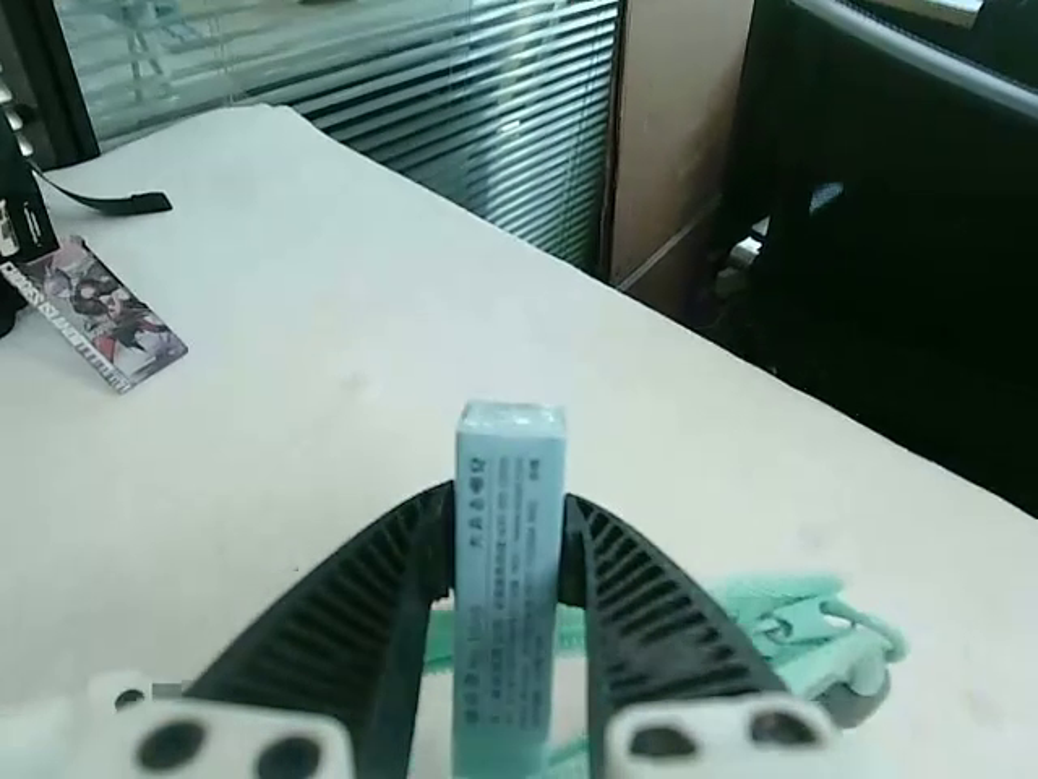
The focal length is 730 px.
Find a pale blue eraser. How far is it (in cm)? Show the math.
Location: (506, 627)
Edge pixels: (454, 588), (556, 591)
Size in pixels = √((556 - 454)² + (591 - 588)²) = 102 px
Actual size ≈ 1.7 cm
Distance from the camera = focal length × actual size / size in pixels = 730 × 1.7 / 102 = 12.2 cm
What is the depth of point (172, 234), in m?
0.569
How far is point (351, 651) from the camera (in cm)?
9.0
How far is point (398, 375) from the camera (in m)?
0.490
